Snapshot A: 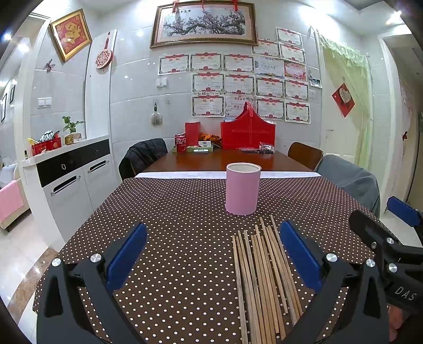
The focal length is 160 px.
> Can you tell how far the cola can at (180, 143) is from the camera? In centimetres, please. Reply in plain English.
Along the camera's viewing axis, the cola can at (180, 143) is 105.5 centimeters out.
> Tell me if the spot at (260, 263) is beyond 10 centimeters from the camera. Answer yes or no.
yes
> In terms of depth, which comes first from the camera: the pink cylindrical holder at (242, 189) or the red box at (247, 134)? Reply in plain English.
Measured from the camera, the closer of the pink cylindrical holder at (242, 189) and the red box at (247, 134) is the pink cylindrical holder.
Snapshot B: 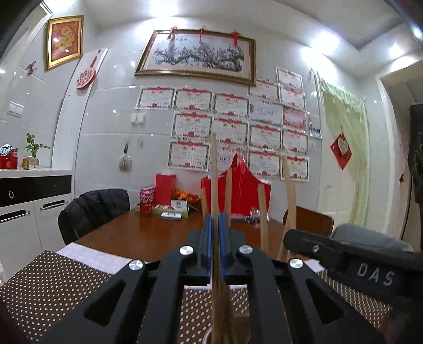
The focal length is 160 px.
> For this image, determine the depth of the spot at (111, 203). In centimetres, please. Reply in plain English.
The distance from the camera to the spot at (111, 203) is 68.9 centimeters.
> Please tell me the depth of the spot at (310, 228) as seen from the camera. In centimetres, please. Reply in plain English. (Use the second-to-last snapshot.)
Seen from the camera, the spot at (310, 228) lies at a depth of 31.4 centimeters.
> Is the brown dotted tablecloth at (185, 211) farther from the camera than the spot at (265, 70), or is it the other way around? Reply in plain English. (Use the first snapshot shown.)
As for the brown dotted tablecloth at (185, 211) and the spot at (265, 70), the farther away is the spot at (265, 70).
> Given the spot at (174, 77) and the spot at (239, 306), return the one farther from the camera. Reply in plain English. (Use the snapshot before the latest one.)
Checking the spot at (174, 77) against the spot at (239, 306), the farther from the camera turns out to be the spot at (174, 77).
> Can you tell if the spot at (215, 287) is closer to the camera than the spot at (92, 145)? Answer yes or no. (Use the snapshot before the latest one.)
yes
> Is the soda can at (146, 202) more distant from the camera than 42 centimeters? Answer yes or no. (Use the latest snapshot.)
yes
